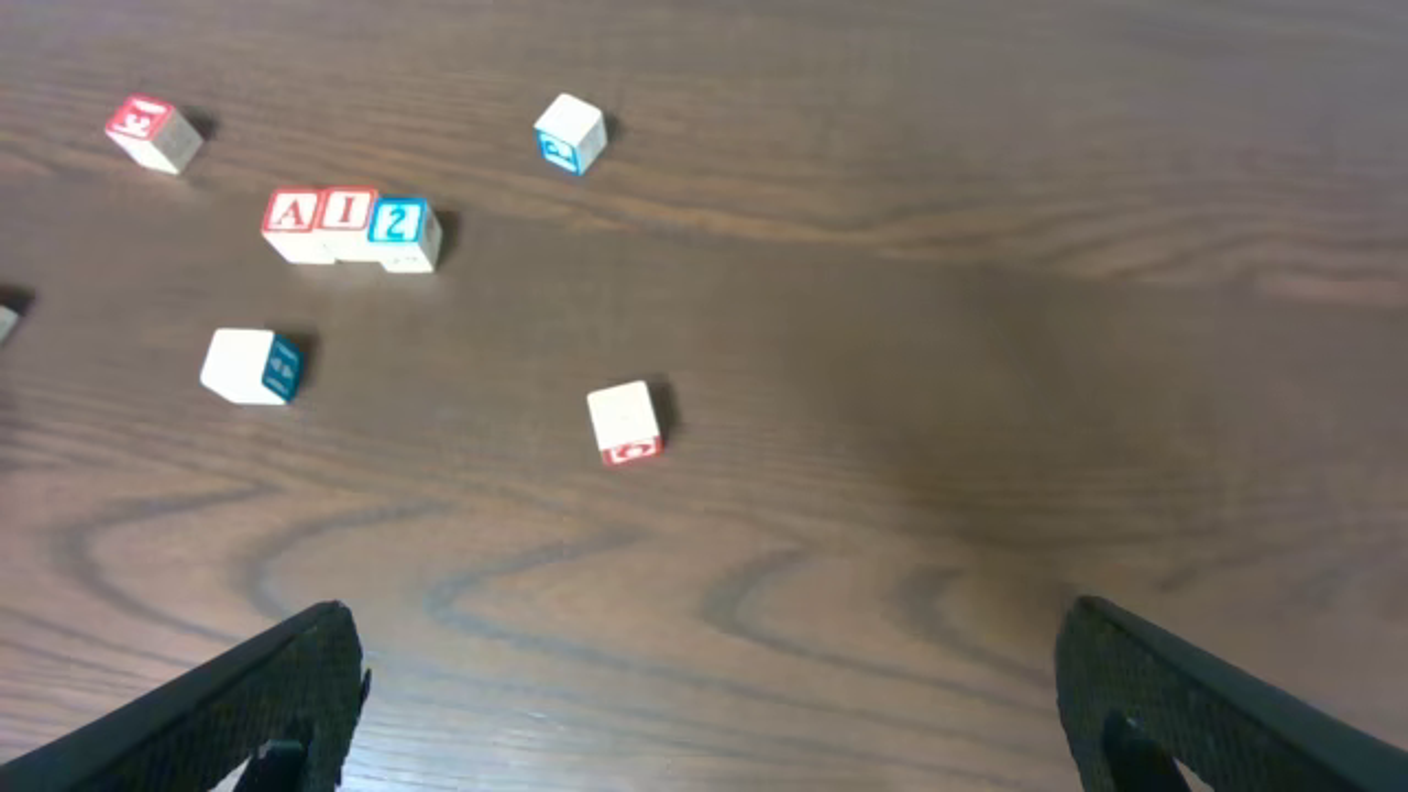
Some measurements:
Q: distance camera the plain white block at [619, 405]
(A) 14.0in
(B) 27.2in
A: A
Q: Report the depth value at the picture block at [251, 370].
(A) 20.5in
(B) 9.9in
(C) 29.6in
(D) 14.3in
A: D
Q: Give an estimate of the distance between the plain white block at [619, 405] and the picture block at [251, 370].
(A) 12.2in
(B) 4.6in
(C) 7.5in
A: C
Q: Ignore everything else; how wide is the plain white block at [619, 405]?
(A) 1.2in
(B) 0.6in
A: A
